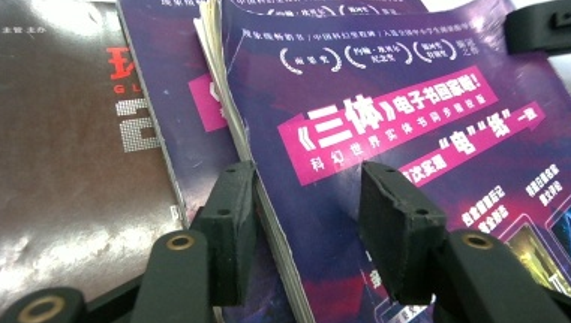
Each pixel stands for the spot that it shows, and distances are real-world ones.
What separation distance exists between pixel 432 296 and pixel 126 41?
0.145 m

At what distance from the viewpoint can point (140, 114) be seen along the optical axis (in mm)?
123

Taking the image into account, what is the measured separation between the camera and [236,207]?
7.1 centimetres

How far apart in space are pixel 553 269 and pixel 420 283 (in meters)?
0.087

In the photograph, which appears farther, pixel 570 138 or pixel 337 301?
pixel 570 138

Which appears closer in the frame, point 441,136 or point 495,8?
point 441,136

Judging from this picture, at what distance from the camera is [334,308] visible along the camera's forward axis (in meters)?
0.084

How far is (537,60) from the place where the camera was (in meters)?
0.193

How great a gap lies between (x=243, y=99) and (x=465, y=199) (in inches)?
3.48

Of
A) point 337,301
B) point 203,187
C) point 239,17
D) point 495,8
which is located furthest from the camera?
point 495,8

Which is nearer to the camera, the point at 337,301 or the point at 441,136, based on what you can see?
the point at 337,301

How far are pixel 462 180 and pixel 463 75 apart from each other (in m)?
0.071

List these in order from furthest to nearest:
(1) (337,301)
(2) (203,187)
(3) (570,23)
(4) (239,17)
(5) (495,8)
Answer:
1. (5) (495,8)
2. (3) (570,23)
3. (4) (239,17)
4. (2) (203,187)
5. (1) (337,301)

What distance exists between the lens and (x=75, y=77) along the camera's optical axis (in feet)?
0.402

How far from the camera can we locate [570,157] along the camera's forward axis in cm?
16.3

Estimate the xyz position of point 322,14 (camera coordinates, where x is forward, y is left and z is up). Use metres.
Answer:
(0.167, -0.019, 0.076)

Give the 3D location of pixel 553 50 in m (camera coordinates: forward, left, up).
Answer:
(0.175, -0.144, 0.060)

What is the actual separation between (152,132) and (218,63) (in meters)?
0.038

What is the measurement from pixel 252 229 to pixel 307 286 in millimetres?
21

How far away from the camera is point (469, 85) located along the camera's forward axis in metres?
0.165

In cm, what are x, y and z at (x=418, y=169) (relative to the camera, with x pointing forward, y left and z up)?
(11.8, -4.8, -0.3)

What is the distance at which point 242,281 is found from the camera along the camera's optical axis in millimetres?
72

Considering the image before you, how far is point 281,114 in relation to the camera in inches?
4.19
